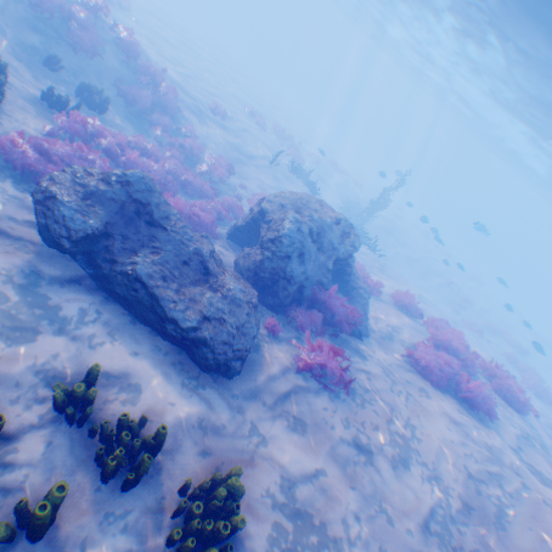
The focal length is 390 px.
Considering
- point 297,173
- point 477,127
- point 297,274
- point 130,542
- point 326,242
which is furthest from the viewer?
point 477,127

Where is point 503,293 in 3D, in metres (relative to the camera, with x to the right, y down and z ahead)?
(32.82, 2.15, 61.63)

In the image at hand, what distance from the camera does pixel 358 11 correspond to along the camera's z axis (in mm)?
42988

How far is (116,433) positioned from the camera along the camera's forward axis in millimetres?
5292

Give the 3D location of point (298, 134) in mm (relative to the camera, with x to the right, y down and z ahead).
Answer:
(2082, -13992, 37475)

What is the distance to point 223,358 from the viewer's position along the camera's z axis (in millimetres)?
6960

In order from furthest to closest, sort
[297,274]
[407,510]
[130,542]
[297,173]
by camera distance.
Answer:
[297,173]
[297,274]
[407,510]
[130,542]

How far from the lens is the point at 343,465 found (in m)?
7.27

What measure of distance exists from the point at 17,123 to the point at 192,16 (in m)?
51.9

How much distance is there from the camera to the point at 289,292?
9.74 metres

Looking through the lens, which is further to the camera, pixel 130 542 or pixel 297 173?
pixel 297 173

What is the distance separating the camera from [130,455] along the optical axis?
16.9 ft

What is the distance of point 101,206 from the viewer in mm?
6912

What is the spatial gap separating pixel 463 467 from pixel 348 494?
11.3 ft

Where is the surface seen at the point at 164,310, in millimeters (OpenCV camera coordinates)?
(-1967, 586, 6702)

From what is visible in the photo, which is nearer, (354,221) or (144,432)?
(144,432)

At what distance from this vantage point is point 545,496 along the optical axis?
9337mm

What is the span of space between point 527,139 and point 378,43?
24.1m

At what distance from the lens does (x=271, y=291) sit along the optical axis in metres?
9.75

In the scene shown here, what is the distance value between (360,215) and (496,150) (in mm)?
33196

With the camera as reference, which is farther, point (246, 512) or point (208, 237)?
point (208, 237)

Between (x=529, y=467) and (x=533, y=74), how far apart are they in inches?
886

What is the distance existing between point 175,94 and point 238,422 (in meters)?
17.0
